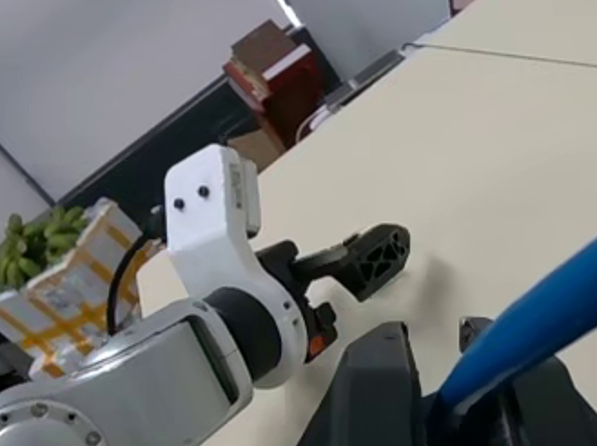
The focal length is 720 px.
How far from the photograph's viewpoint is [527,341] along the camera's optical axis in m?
0.061

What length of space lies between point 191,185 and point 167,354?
3.77 inches

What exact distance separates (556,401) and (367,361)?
0.021 m

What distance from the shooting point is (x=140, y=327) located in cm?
30.1

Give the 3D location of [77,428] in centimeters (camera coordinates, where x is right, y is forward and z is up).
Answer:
(-8.0, 26.2, -7.5)

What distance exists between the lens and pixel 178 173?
1.173ft

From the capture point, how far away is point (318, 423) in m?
0.072

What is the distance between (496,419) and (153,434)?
0.231m

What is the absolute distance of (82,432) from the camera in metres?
0.263

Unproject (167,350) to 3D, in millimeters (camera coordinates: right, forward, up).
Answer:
(-51, 283, -51)

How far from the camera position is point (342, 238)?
0.510m

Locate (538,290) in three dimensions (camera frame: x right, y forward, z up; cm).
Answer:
(2.1, 6.0, -0.6)

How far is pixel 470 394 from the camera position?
0.234 ft

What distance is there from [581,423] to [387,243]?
1.056ft

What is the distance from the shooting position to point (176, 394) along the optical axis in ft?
0.932

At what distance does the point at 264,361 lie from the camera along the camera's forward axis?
31.7 cm
